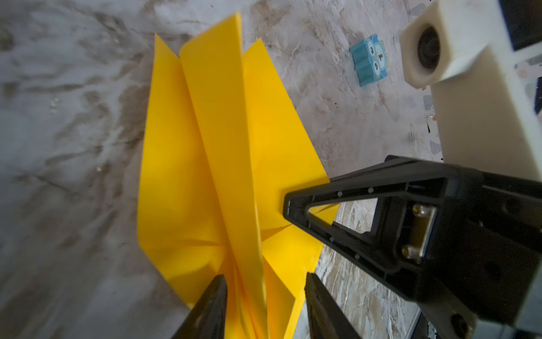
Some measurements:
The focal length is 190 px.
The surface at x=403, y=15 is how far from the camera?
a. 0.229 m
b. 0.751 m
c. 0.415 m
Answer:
c
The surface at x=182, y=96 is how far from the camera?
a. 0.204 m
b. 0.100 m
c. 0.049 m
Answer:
b
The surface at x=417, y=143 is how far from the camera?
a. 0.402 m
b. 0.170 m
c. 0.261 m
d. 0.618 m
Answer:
a
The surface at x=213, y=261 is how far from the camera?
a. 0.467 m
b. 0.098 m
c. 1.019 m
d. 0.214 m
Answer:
b
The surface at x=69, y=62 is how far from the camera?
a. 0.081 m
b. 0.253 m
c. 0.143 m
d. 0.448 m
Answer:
a
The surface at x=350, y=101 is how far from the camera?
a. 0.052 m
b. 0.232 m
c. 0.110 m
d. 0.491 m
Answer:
b
